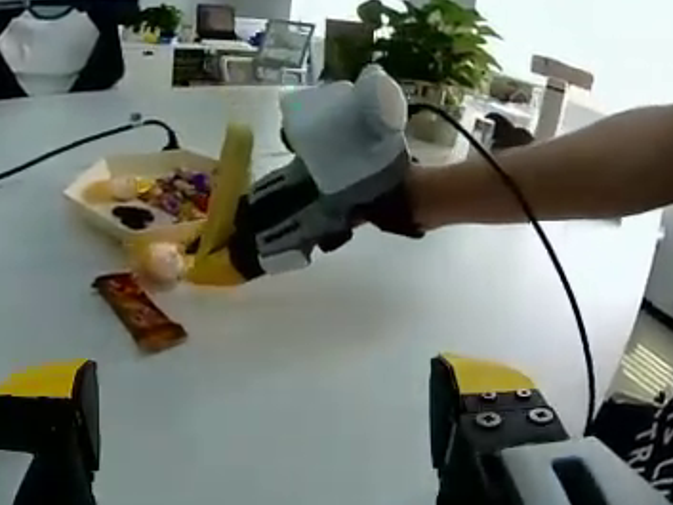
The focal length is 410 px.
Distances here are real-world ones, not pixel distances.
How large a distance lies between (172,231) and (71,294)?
10.5 centimetres

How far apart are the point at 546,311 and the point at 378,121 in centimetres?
28.1

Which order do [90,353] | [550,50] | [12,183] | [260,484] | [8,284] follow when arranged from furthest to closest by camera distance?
[550,50] > [12,183] > [8,284] > [90,353] > [260,484]

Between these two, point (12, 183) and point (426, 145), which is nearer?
point (12, 183)

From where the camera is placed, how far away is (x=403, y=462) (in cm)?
21.2

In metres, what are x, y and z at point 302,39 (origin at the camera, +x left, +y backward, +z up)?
(0.219, -2.689, 1.585)

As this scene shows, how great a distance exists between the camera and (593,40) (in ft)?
5.610

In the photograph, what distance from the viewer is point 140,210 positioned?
35.3cm

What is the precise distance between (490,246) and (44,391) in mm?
475

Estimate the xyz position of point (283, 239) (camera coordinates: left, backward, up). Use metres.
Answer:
(0.035, -0.264, 0.009)

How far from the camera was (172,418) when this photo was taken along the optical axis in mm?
206

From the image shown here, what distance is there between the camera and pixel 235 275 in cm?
27.6

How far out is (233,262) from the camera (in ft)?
0.892

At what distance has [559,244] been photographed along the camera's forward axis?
514 mm

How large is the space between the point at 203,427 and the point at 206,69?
11.287ft

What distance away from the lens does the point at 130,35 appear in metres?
2.493

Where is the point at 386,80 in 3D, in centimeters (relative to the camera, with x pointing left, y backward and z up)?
(-3.0, -20.7, 9.3)

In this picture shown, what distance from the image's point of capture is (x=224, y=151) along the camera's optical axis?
23.7 cm

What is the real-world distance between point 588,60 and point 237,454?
8.154 ft

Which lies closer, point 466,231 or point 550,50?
point 466,231

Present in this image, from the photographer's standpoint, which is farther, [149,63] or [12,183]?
[149,63]

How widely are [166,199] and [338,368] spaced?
9.72 inches

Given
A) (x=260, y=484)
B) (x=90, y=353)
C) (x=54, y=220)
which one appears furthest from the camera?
(x=54, y=220)
